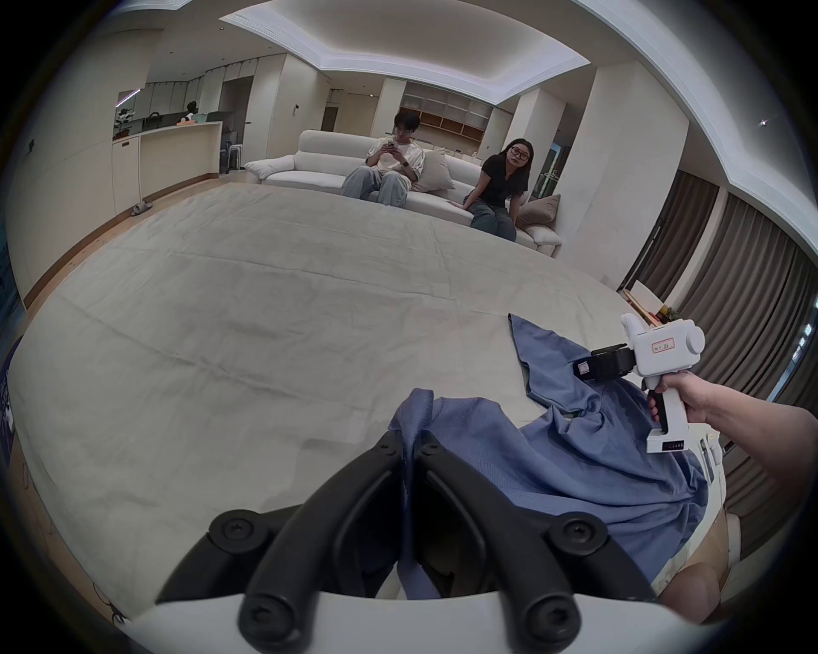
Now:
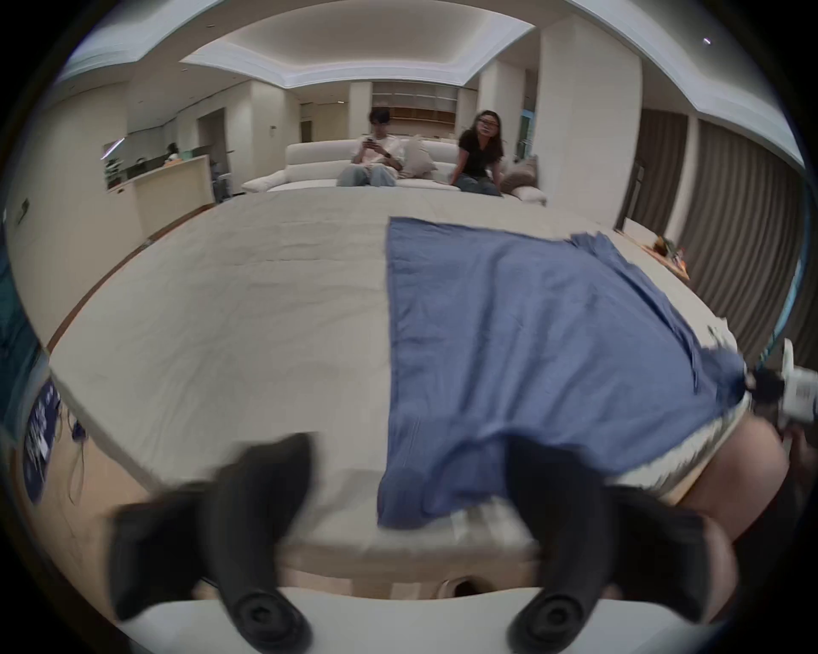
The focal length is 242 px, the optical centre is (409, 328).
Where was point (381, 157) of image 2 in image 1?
[398, 165]
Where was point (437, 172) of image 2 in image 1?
[453, 192]
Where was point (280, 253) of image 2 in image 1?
[223, 336]
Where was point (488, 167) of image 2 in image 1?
[508, 199]
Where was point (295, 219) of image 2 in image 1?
[265, 252]
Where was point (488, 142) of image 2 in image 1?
[513, 172]
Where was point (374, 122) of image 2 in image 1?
[400, 126]
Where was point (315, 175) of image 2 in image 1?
[325, 168]
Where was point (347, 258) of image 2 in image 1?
[310, 382]
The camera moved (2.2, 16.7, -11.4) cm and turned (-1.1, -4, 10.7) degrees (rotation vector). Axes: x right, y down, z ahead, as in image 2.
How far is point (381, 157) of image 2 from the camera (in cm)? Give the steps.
Match in image 1: (398, 165)
Lens distortion: too large to triangulate
Estimated depth ~ 176.1 cm
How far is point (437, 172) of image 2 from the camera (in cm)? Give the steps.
Match in image 1: (453, 192)
Lens distortion: too large to triangulate
Estimated depth ~ 197.4 cm
